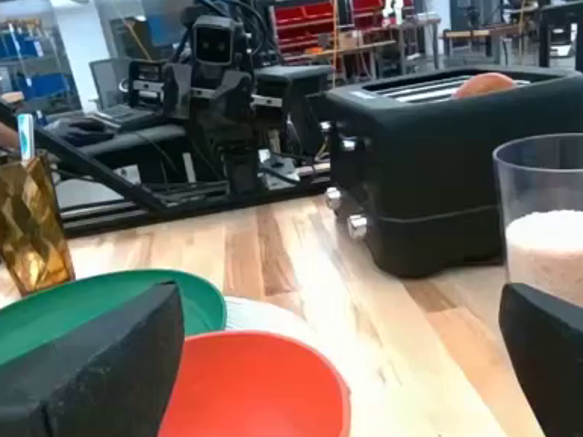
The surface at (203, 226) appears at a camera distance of 0.738m.
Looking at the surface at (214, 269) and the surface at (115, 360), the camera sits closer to the surface at (115, 360).
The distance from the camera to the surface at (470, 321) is 0.414m.
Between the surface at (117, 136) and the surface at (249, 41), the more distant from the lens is the surface at (117, 136).
